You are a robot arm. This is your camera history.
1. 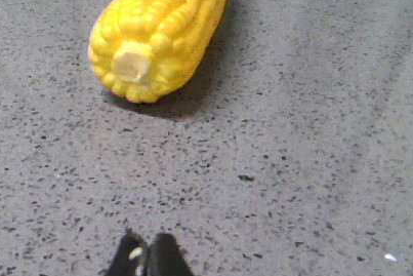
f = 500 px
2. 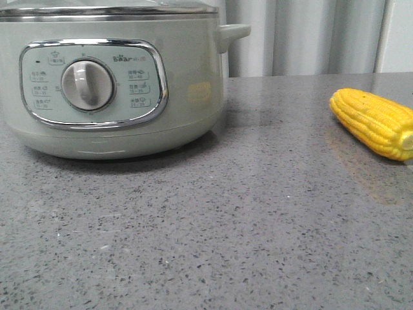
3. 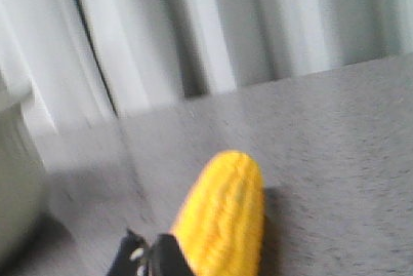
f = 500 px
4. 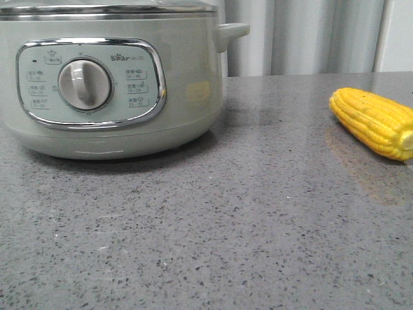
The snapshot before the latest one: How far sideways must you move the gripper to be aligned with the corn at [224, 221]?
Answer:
4.1 cm right
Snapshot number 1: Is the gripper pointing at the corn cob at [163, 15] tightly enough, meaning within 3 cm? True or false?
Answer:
false
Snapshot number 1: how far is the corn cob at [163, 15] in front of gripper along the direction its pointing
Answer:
11.1 cm
